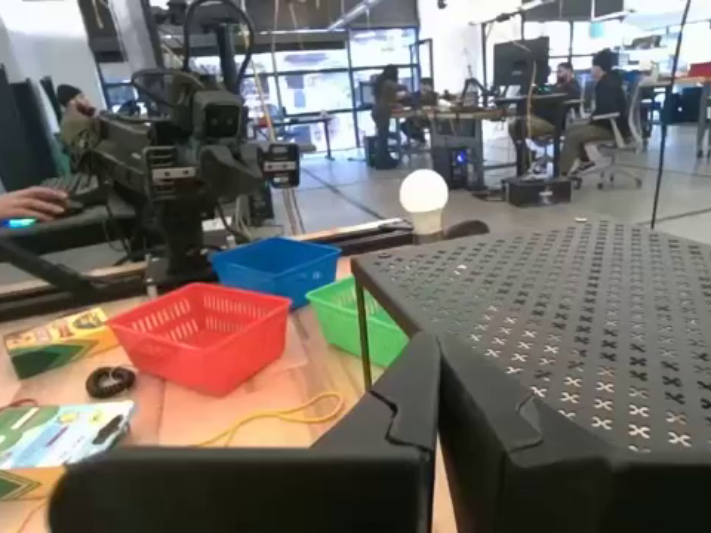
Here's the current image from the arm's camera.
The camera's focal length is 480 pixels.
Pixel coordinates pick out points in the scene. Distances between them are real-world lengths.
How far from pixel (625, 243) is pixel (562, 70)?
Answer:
Approximately 4.483 m.
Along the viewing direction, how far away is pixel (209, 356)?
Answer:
Approximately 0.422 m.
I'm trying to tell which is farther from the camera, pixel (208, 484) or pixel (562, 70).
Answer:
Pixel (562, 70).
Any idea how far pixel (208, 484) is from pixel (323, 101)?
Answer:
Approximately 4.618 m.
